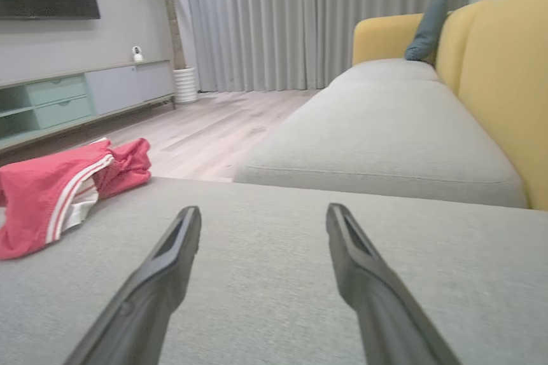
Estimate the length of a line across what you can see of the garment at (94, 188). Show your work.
Real span ≈ 22.0 cm
Opposite edges: (5, 213), (150, 173)
Span in the image = √((150 − 5)² + (213 − 173)²) = 150 px
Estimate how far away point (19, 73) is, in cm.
217.9
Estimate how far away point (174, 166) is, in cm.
168.1
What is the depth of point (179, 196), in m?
0.471
